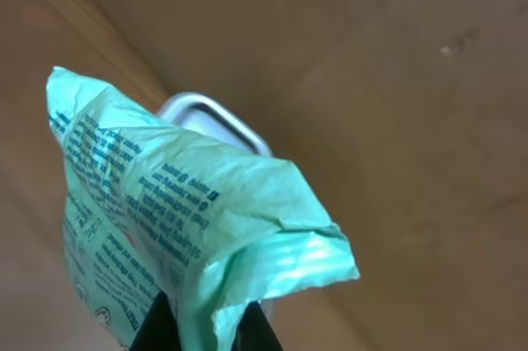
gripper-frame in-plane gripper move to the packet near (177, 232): 8mm left, 20mm up
